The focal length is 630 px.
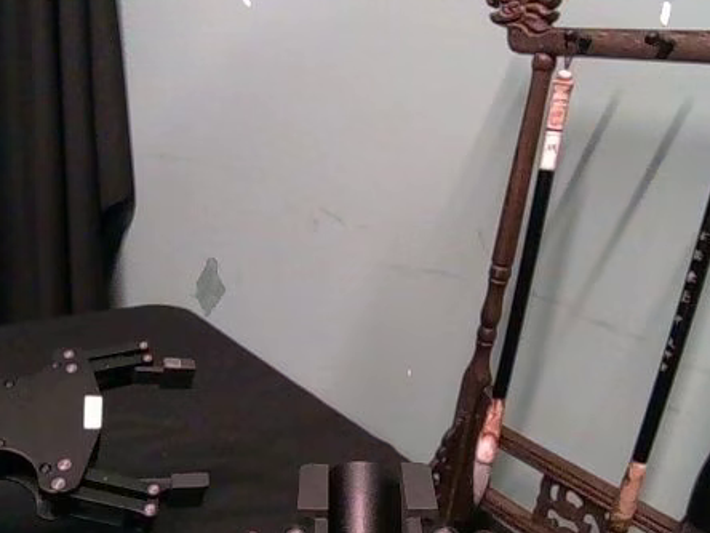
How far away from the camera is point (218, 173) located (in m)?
0.752

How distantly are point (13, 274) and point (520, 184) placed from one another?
85.9 centimetres

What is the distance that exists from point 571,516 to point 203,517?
251 millimetres

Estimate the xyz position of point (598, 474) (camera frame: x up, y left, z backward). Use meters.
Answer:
(-0.138, -0.161, -0.415)

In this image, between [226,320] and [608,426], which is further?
[226,320]

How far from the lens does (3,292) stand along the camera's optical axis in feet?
3.166

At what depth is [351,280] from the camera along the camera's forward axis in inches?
23.33

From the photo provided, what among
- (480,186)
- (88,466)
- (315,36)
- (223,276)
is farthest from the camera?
(223,276)

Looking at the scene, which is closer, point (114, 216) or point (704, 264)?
point (704, 264)

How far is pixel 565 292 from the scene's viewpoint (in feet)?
1.381

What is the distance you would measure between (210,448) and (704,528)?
0.373 m

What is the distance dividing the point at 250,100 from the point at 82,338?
1.075 feet

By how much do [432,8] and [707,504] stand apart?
0.378 m

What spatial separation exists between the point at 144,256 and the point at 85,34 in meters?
0.328

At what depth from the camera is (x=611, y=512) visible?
332 mm

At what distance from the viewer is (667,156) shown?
365 mm

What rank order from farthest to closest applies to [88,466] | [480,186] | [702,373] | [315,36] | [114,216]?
1. [114,216]
2. [315,36]
3. [480,186]
4. [702,373]
5. [88,466]

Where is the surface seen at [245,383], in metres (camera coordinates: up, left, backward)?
(-0.121, 0.113, -0.643)

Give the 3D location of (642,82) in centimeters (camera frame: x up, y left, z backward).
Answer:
(10.6, -16.6, -37.1)

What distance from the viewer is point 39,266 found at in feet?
3.075

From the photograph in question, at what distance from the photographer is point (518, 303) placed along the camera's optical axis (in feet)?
1.176

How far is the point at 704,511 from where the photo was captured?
0.284m
